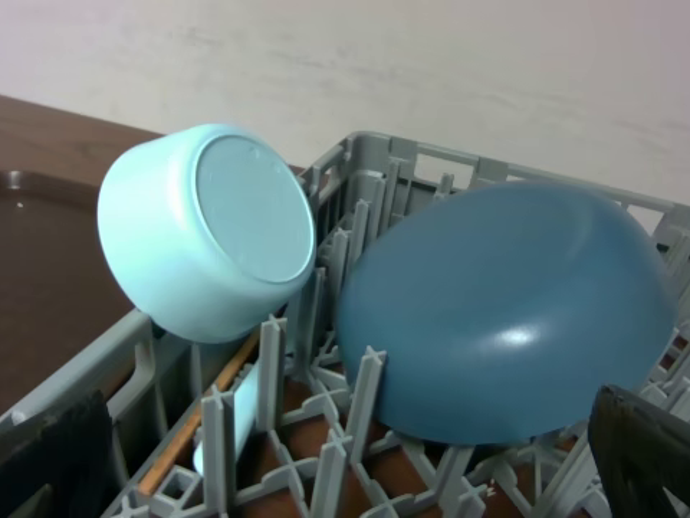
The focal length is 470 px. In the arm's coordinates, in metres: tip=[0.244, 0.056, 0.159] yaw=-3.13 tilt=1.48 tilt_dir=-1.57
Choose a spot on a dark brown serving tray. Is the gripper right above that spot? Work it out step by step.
Dark brown serving tray: pixel (9, 297)
Spot straight below the gripper: below the picture
Gap right in the picture: about -0.244 m
Gap up in the picture: about 0.220 m
Picture right, in the arm's axes = (cos(yaw), sin(yaw)) = (cos(-3.13), sin(-3.13)) = (-1.000, -0.012)
Picture up, in the arm's axes = (-sin(yaw), cos(yaw)) = (0.012, -1.000)
Move = gap right * picture right + gap up * picture up = -0.244 * (-1.000, -0.012) + 0.220 * (0.012, -1.000) = (0.247, -0.217) m
New position = tip + move = (0.244, 0.056) + (0.247, -0.217) = (0.491, -0.161) m
Distance to move = sqrt(0.247^2 + (-0.217)^2) = 0.329 m
Lined up (within 0.02 m)? 0.329 >= 0.02, so no
